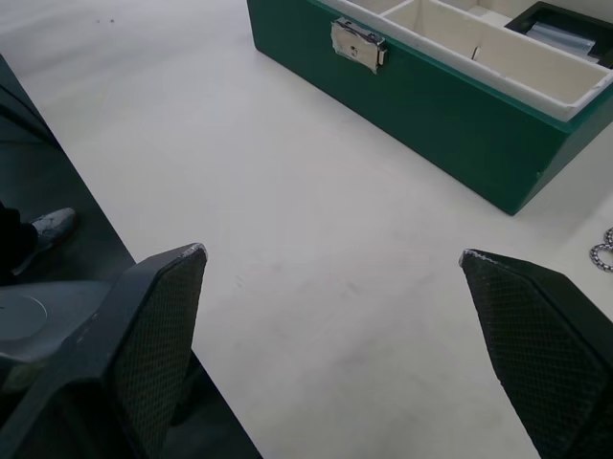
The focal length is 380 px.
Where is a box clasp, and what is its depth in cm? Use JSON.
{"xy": [359, 43], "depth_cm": 20.3}
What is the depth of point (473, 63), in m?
0.171
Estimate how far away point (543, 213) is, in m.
0.195
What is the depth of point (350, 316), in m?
0.168
